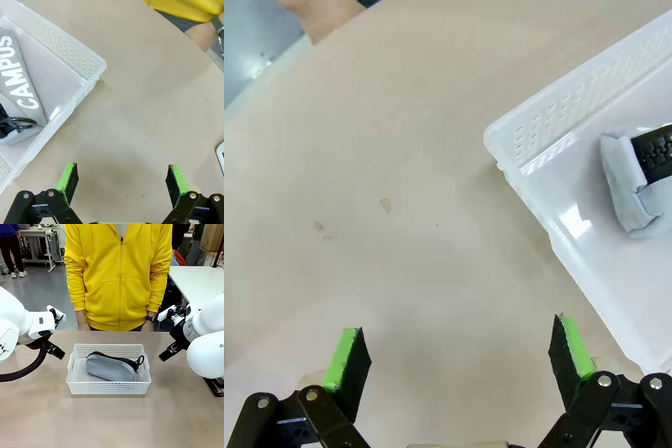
Tell me the distance between the camera and point (457, 243). (in centimeters) 24.9 cm.
Tell me the distance between the camera and point (256, 101). (in centimeters) 30.1 cm.
Tell me the distance between the camera and point (389, 373). (in centimeters) 24.0 cm.
Tell me the distance between the camera and point (385, 219). (in centimeters) 25.9 cm.
Tell me the distance between the camera and point (619, 228). (in centimeters) 23.2 cm.
